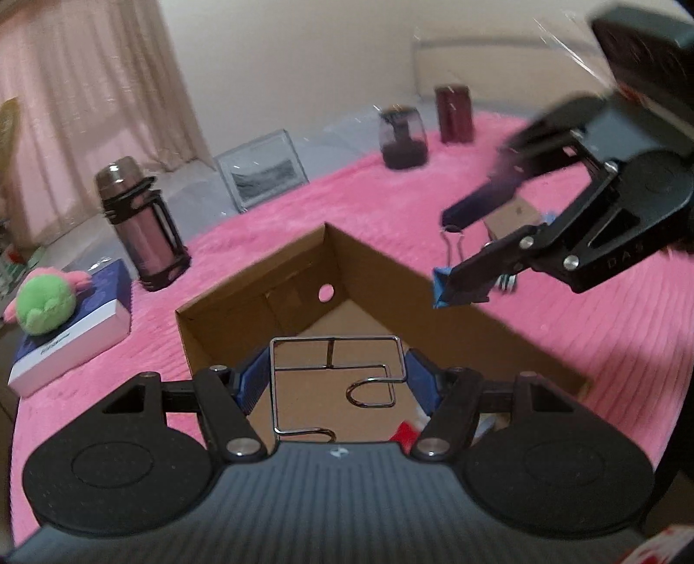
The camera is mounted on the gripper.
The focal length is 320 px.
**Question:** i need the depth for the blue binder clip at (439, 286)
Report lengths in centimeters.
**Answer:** 18.5cm.

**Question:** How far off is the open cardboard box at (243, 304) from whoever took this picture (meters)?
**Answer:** 0.371m.

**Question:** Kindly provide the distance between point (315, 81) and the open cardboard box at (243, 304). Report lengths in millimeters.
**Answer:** 1346mm.

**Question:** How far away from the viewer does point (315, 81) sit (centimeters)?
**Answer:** 133.1cm.

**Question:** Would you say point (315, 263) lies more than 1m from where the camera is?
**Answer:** No.

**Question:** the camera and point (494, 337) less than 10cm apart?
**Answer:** No.

